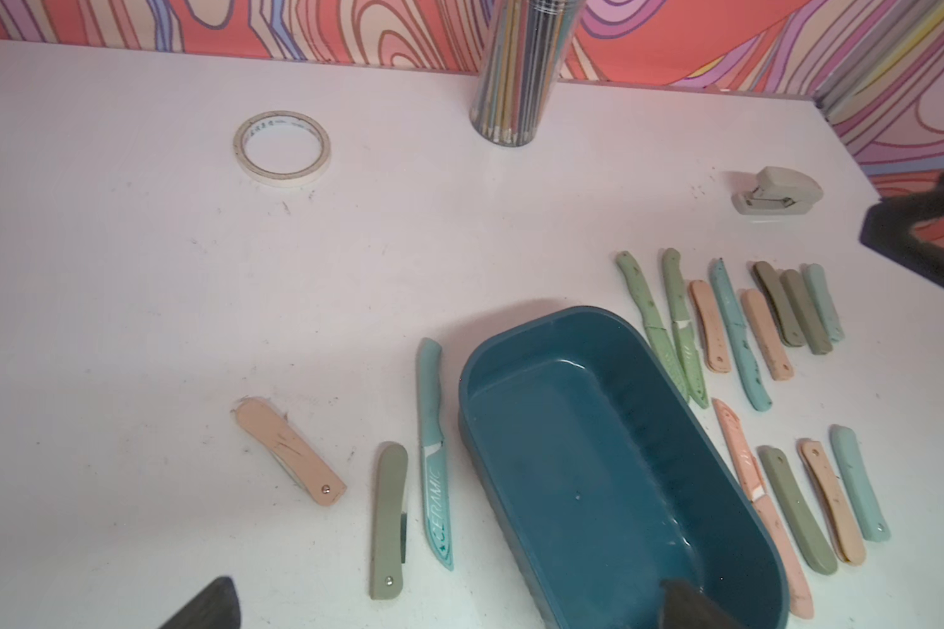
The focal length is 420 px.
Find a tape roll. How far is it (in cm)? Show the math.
Position in the image: (266, 120)
Endpoints: (234, 149), (329, 149)
Apparent size = 329 − 234 = 95 px
Real size ≈ 9.1 cm
Depth = focal length × real size / apparent size = 420 × 9.1 / 95 = 40.2 cm
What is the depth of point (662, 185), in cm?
51.4
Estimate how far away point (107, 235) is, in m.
0.36
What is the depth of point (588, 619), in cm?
29.8
